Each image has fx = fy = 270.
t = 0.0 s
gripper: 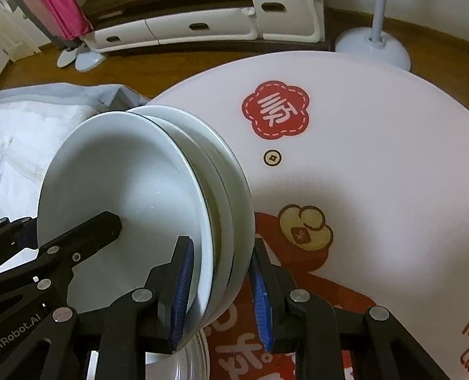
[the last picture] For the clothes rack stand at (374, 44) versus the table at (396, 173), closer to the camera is the table.
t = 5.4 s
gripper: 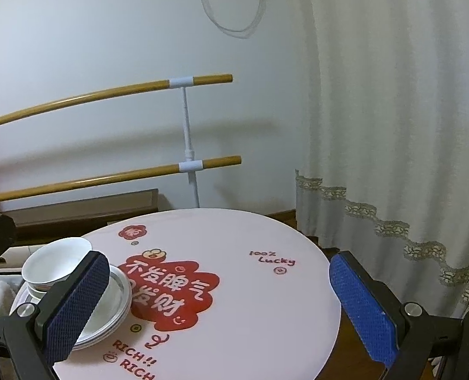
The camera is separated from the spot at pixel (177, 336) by 31.8 cm.
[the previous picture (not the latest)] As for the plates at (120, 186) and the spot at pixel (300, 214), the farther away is the spot at pixel (300, 214).
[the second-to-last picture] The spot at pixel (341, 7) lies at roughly 108.8 cm from the camera.
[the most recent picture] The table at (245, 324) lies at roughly 33.8 cm from the camera.
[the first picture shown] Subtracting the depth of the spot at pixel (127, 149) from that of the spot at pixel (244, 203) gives -2.8 cm.
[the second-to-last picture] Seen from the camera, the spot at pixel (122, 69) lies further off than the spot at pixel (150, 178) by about 130.2 cm.
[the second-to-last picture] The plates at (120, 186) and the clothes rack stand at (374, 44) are 127.4 cm apart.
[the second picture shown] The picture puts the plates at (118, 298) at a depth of 34.9 cm.
